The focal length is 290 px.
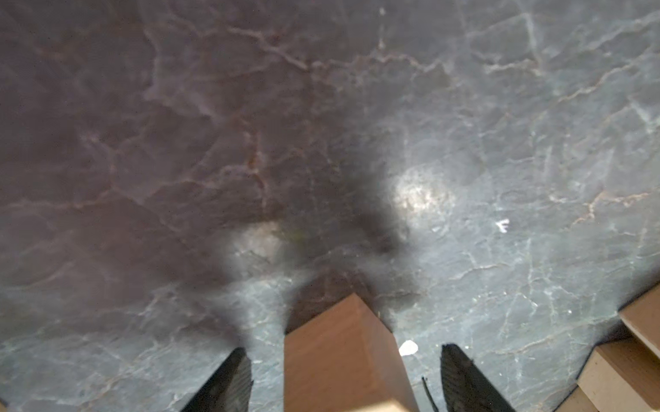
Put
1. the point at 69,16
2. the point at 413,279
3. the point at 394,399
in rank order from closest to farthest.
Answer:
the point at 69,16, the point at 394,399, the point at 413,279

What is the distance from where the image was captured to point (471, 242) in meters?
0.094

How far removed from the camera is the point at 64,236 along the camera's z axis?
75mm

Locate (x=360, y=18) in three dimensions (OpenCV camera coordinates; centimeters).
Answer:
(0.7, -3.7, 5.9)

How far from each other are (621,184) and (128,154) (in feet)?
0.469

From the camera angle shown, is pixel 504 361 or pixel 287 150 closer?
pixel 287 150

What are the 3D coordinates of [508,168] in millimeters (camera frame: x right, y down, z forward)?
(52, -10, 81)

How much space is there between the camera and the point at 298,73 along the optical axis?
6.3 centimetres

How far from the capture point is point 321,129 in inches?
2.73

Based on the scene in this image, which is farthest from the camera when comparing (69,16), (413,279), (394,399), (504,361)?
(504,361)

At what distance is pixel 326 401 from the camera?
77 mm

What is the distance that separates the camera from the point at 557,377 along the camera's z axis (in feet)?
0.481

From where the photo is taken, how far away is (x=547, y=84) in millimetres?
70

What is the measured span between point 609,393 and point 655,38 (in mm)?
147

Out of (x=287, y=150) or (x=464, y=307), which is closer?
(x=287, y=150)

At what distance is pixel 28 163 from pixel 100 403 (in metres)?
0.085

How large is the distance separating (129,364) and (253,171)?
7.8cm

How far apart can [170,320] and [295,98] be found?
74mm

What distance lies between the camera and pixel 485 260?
0.322ft

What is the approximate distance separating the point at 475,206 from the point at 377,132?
0.130ft

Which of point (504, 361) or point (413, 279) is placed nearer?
point (413, 279)

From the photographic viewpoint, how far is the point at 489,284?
0.343 feet

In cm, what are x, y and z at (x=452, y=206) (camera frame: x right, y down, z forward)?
(3.7, 0.0, 8.5)
